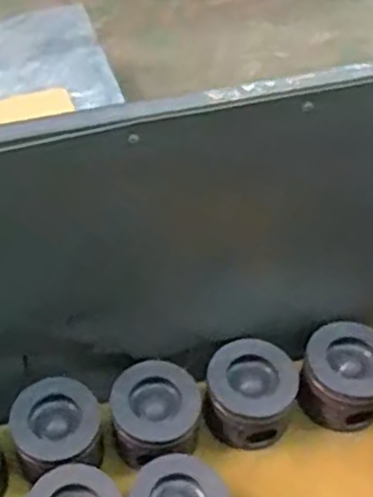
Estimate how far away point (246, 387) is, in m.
0.682
